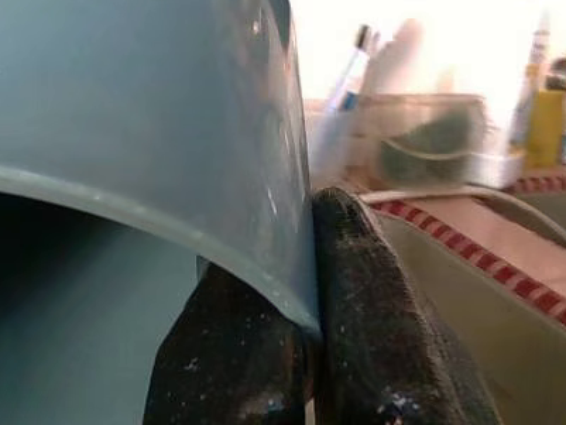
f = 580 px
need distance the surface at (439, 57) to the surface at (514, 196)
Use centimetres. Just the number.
17.5

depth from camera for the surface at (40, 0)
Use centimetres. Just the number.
6.7

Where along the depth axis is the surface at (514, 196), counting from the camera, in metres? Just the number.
0.632

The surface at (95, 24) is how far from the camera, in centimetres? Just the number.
6.7

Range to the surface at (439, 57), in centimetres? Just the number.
63.8

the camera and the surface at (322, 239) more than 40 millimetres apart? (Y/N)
Y

